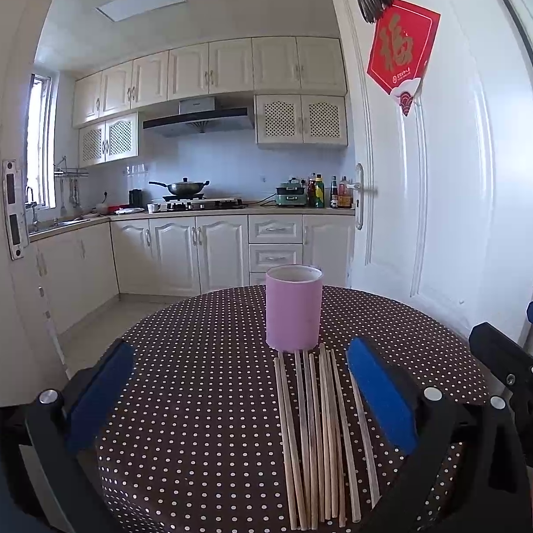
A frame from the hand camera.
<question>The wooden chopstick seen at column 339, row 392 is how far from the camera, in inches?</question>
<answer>9.4 inches</answer>
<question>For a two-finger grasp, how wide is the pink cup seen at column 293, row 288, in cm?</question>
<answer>6.9 centimeters</answer>
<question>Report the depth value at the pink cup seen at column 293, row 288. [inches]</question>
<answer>12.6 inches</answer>
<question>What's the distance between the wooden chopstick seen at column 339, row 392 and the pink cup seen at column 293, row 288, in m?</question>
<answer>0.134 meters</answer>
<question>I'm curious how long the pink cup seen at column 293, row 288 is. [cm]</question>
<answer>11.4 centimeters</answer>
